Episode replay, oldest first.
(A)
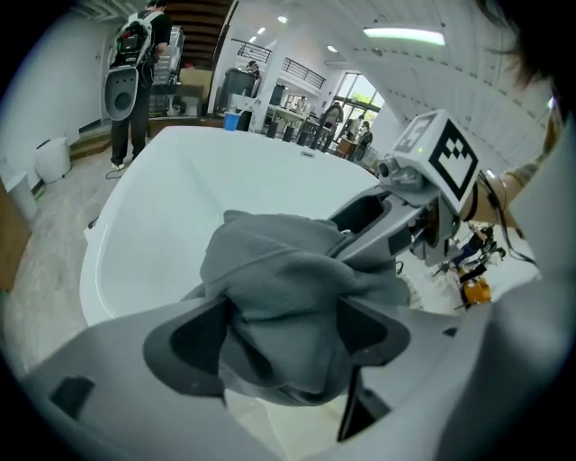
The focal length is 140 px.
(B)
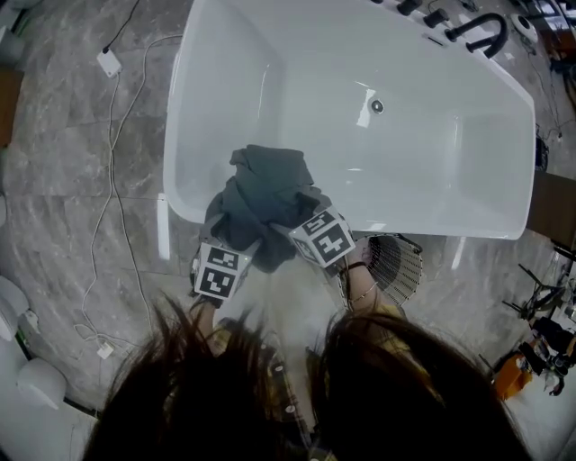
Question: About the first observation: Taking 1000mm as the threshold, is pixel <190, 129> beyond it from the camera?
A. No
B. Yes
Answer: A.

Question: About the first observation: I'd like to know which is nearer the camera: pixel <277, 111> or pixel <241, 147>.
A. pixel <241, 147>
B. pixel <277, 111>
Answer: A.

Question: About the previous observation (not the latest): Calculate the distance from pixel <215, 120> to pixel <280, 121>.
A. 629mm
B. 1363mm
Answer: B.

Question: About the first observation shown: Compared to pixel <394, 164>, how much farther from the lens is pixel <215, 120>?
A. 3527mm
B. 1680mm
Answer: B.

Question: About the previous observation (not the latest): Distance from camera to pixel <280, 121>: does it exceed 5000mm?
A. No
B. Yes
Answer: A.

